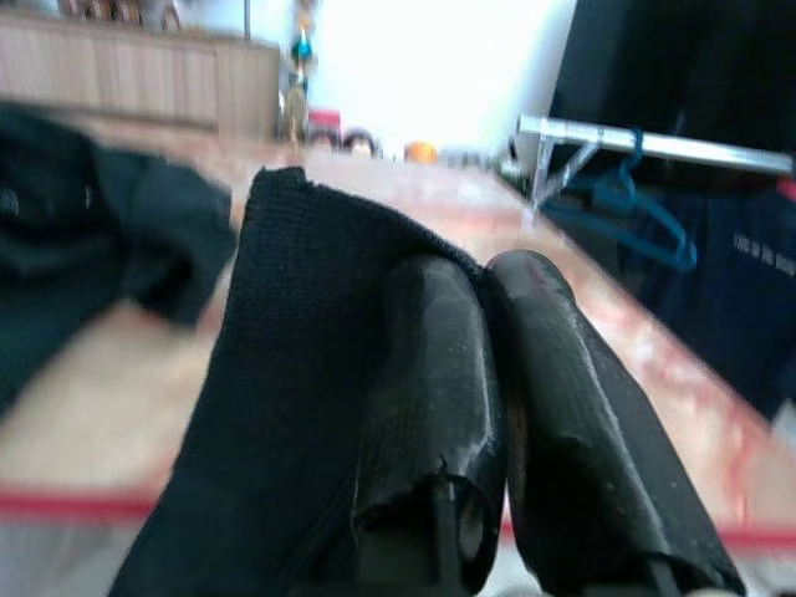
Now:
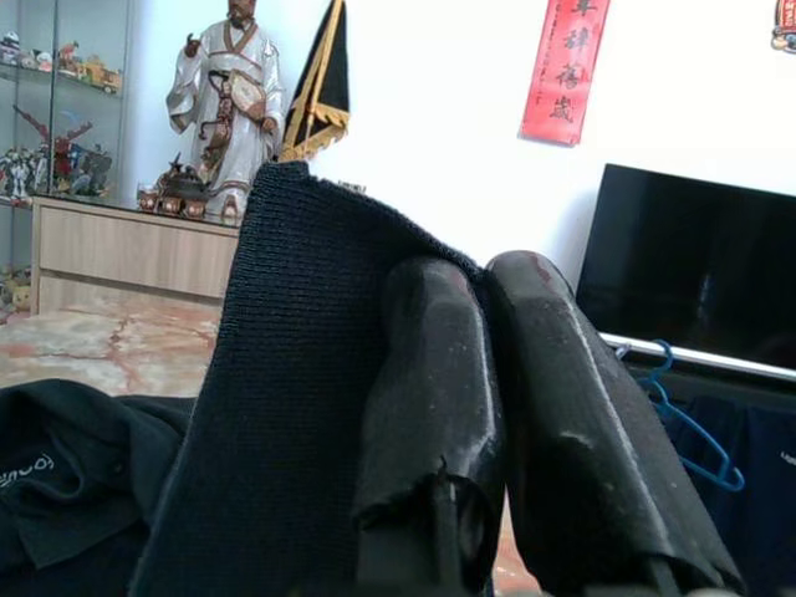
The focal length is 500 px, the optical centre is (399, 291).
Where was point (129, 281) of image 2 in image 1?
[71, 105]
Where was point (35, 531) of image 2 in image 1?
[14, 245]
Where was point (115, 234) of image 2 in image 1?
[40, 48]
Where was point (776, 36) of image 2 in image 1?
out of view
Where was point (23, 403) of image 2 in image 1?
out of view
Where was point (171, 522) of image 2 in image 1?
on the gripper
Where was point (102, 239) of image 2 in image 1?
[27, 55]
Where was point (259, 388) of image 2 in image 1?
on the gripper
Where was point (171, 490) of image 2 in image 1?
on the gripper
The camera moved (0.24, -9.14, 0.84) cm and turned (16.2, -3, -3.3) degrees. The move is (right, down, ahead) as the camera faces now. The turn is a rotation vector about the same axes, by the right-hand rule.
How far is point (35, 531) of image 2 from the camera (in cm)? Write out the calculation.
Match in image 1: (14, 245)
Lens distortion: small
With the camera's turn undone = (14, 245) rotated by (-16.2, 3, 3.3) degrees = (50, 366)
Parallax in y = 366 - 531 = -165 px
Pixels from centre = 366 - 291 = 75 px
Depth = (focal length * move down - pixels from centre * move ahead) / parallax = (500 * (-9.14) - 75 * 0.84) / (-165) = (-4570 - 63) / (-165) = -4633 / (-165) = 28.1 cm
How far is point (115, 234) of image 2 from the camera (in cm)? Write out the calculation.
Match in image 1: (40, 48)
Lens distortion: small
With the camera's turn undone = (40, 48) rotated by (-16.2, 3, 3.3) degrees = (117, 194)
Parallax in y = 194 - 234 = -40 px
Pixels from centre = 194 - 291 = -97 px
Depth = (focal length * move down - pixels from centre * move ahead) / parallax = (500 * (-9.14) - (-97) * 0.84) / (-40) = (-4570 - (-81.48)) / (-40) = -4488.52 / (-40) = 112.2 cm
